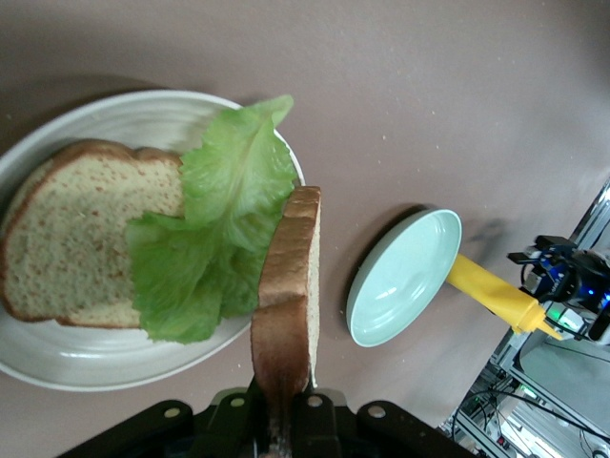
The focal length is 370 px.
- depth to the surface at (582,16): 18.9 inches
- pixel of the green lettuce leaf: (224,239)
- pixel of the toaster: Not in the image
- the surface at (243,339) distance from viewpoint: 14.0 inches
